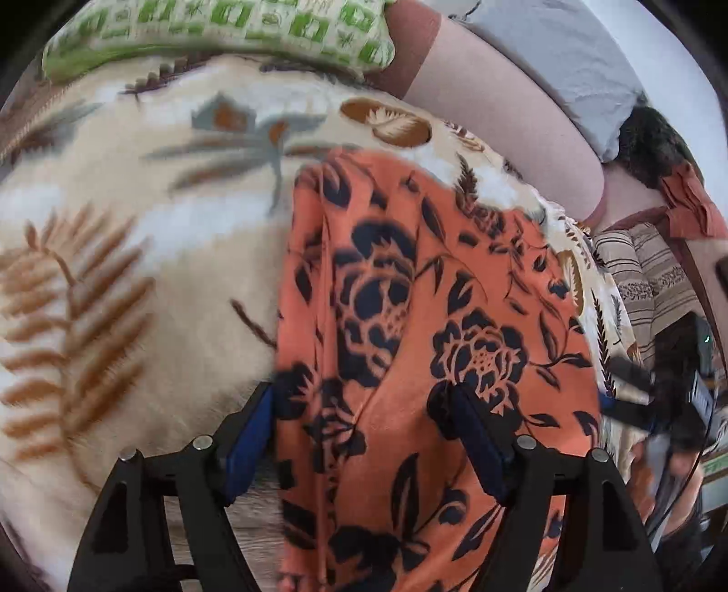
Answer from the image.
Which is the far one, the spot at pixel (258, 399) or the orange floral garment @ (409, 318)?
the orange floral garment @ (409, 318)
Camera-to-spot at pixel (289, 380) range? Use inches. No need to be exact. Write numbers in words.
four inches
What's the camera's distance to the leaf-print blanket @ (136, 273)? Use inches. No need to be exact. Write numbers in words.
four inches
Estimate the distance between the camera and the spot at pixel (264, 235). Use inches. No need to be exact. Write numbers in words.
six inches
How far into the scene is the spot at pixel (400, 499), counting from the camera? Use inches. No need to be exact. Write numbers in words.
three inches
